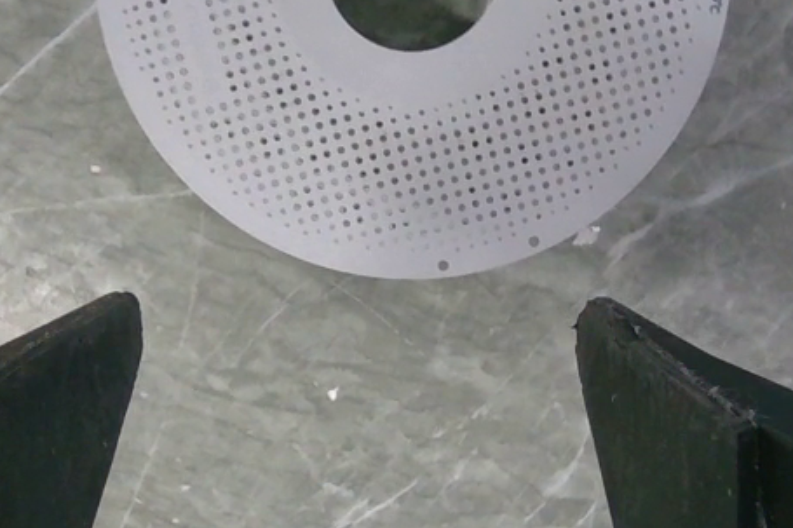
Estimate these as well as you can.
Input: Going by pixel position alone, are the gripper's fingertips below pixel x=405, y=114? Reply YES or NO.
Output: YES.
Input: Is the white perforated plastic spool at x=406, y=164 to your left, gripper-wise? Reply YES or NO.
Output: NO.
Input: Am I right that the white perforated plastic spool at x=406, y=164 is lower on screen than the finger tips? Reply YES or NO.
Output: NO.
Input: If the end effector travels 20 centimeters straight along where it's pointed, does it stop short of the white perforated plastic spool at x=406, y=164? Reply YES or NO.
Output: NO.
